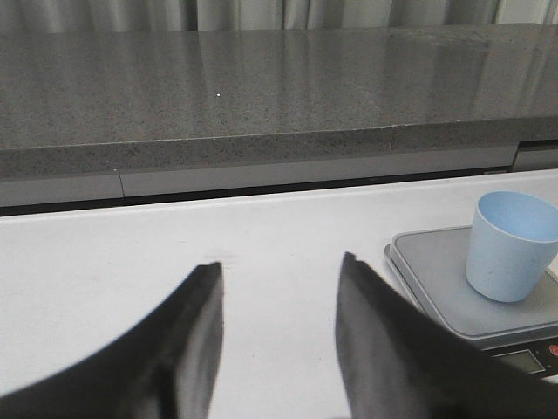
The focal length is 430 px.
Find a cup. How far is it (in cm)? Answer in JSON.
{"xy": [524, 257], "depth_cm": 35.0}
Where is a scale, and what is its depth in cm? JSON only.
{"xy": [516, 332], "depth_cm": 36.7}
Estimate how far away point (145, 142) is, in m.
0.538
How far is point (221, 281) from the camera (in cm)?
11.3
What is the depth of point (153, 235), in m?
0.532
